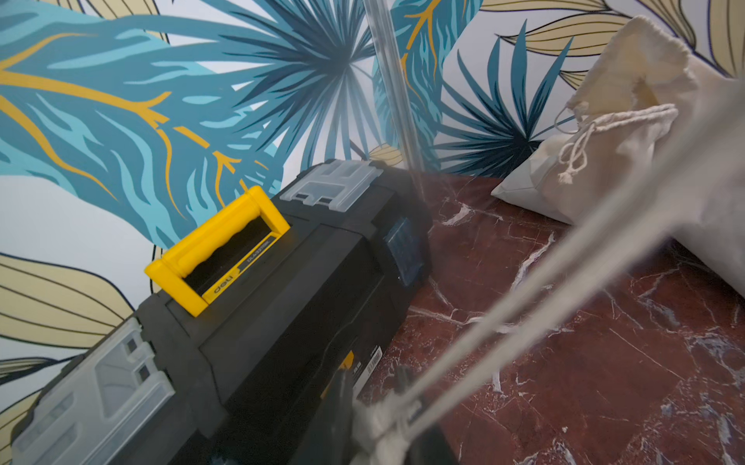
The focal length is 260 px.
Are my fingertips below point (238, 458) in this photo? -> no
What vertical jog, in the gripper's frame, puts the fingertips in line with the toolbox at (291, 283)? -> 55 mm down
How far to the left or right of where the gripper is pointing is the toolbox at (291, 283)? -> 72 mm left
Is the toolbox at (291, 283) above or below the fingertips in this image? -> above
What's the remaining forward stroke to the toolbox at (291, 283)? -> 125 mm
